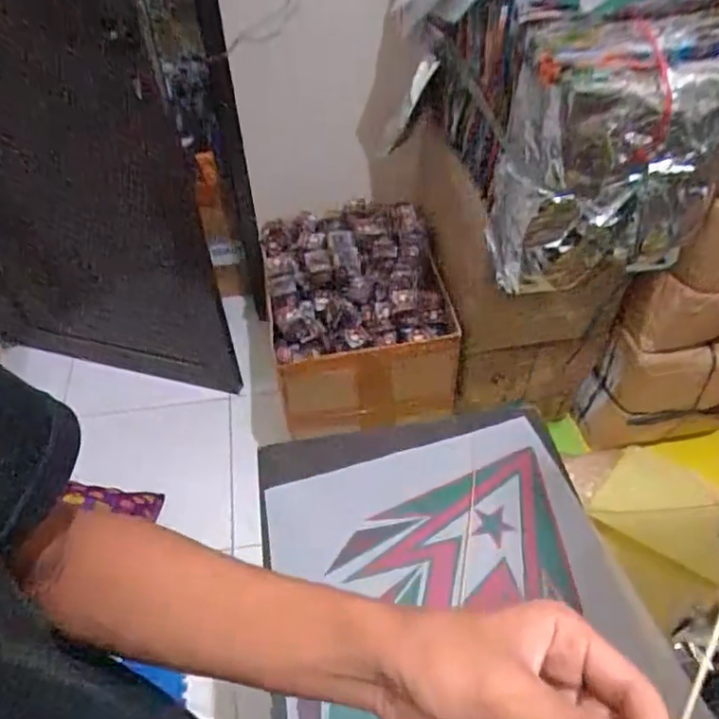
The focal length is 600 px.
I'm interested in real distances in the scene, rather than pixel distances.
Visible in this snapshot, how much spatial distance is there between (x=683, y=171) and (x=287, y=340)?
871mm

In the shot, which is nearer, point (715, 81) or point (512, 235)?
point (715, 81)

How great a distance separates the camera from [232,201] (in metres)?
1.867

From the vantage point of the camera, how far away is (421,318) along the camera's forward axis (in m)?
1.425

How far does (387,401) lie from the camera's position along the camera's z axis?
1.438 metres

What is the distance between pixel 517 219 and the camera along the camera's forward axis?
1077 mm

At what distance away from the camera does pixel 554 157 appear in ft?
3.179

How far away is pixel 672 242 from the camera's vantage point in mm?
1069

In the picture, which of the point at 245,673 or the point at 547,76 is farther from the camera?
the point at 547,76

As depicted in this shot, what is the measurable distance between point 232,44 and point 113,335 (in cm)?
95.8

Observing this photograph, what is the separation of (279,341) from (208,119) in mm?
695

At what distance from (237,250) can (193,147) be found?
35.2 centimetres

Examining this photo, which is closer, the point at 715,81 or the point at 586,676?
the point at 586,676

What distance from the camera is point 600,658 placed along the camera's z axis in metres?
0.266

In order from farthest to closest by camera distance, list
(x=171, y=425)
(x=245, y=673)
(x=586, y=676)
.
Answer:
(x=171, y=425)
(x=245, y=673)
(x=586, y=676)

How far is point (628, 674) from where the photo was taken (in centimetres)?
25.8

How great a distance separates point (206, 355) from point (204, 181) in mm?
542

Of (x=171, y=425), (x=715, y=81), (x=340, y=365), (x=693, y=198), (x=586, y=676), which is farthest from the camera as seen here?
(x=171, y=425)

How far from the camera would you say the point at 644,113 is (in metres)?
0.895

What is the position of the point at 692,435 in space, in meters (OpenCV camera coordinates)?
(0.950, 0.218, 1.693)

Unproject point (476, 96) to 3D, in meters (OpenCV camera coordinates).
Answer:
(0.215, -0.487, 1.136)

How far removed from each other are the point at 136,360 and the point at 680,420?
1.637 metres

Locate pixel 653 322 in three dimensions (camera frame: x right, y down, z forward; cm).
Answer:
(66.0, -8.1, 135.0)
